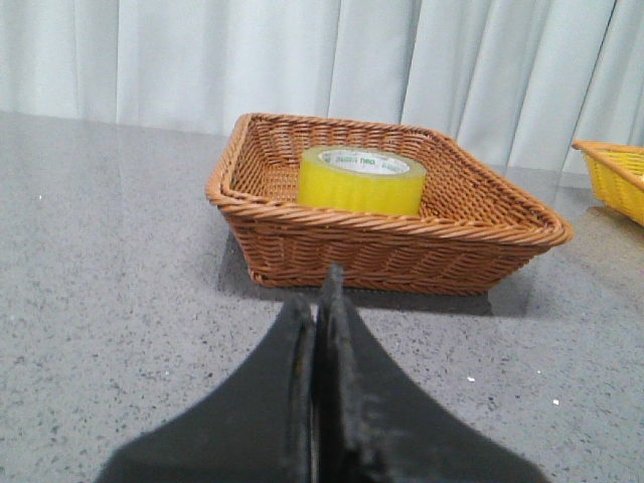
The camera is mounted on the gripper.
> How far off is pixel (x=352, y=53) from whoever took this picture? Measure in inches.
28.7 inches
> Of the two, pixel (x=8, y=317) and pixel (x=481, y=286), which one is farther back?
pixel (x=481, y=286)
> What distance separates pixel (x=196, y=305) from the camera? Measure in inches.
12.1 inches
> Estimate the camera's range to the brown basket @ (x=302, y=242). Measure in inches.
12.0 inches
> Ranking pixel (x=192, y=410) and pixel (x=588, y=210) by distance from the camera, which comes out farther?
pixel (x=588, y=210)
> If I drew a straight line from the brown basket @ (x=302, y=242) to pixel (x=196, y=305), how long would it be? Measure in inches.
3.0 inches
